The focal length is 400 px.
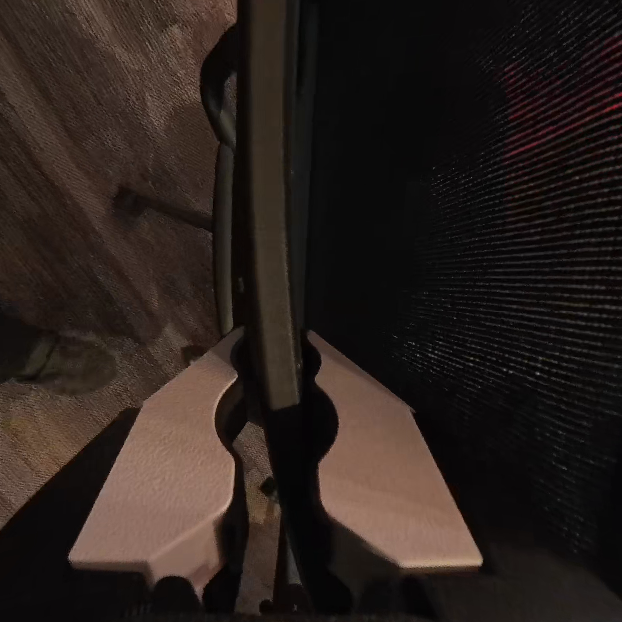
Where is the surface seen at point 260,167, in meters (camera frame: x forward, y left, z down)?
(0.088, 0.011, -0.028)

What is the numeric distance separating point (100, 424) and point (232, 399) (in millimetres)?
969

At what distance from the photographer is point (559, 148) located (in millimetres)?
103

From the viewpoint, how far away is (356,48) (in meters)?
0.19

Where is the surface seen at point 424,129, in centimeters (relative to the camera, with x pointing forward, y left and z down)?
(15.4, -3.8, -6.0)

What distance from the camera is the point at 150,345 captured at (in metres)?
0.94

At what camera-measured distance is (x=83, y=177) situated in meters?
0.87

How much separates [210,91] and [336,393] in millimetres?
204

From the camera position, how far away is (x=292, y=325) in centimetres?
9.4

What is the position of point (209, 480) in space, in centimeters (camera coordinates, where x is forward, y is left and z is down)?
(7.1, 2.0, 3.3)

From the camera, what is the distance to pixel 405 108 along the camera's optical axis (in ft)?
0.53

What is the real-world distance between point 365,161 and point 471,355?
100 millimetres

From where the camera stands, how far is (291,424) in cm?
9.6

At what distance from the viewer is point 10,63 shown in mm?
807

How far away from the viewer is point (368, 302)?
17.7 centimetres
